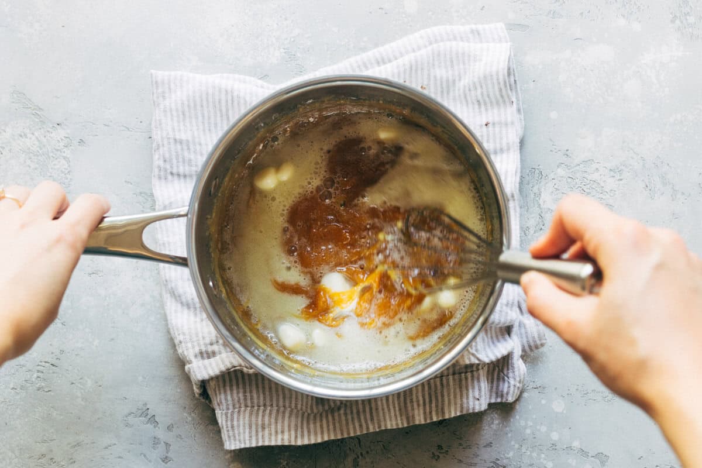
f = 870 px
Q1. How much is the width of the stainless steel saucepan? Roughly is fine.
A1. 182 millimetres.

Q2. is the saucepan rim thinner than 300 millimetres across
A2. Yep.

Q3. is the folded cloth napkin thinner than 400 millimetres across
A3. Yep.

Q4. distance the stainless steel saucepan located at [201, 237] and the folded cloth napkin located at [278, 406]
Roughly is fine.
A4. 121 millimetres.

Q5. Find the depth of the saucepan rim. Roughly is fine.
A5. 509 millimetres.

